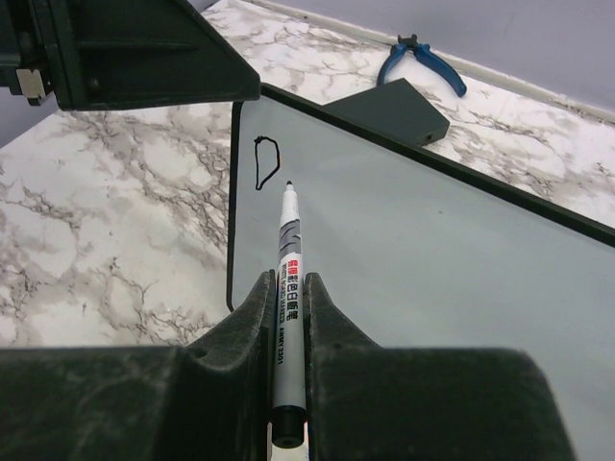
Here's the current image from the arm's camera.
Question: Range to the marker @ (287, 250)? (in mm) Just the number.
Answer: 154

Question: distance camera the spot at (566, 130)
(in mm) Just the number.
Answer: 482

Question: Give an estimate of the distance between the spot at (400, 88) and the spot at (138, 129). (in mm) Just the number.
Answer: 344

Question: In this picture, how far from the camera is the spot at (400, 88)? (in mm) Just the number.
Answer: 486

